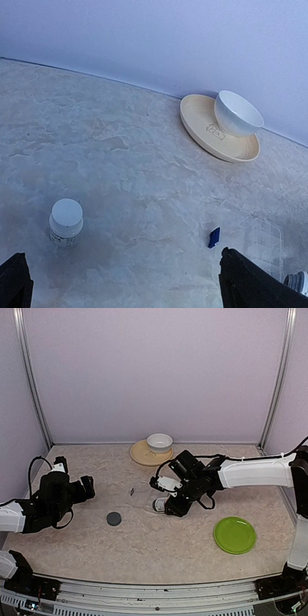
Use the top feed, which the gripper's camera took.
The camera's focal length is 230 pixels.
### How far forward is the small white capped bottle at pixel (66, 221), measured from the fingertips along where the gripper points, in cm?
8.3

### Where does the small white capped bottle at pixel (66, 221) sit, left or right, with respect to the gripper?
left

